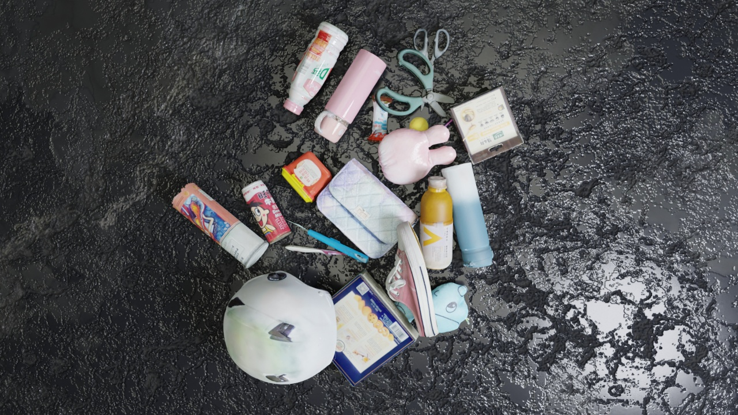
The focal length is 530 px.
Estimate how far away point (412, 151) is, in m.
1.073
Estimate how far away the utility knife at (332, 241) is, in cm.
113.9
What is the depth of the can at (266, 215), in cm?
114.5
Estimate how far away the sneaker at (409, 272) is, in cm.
105.4
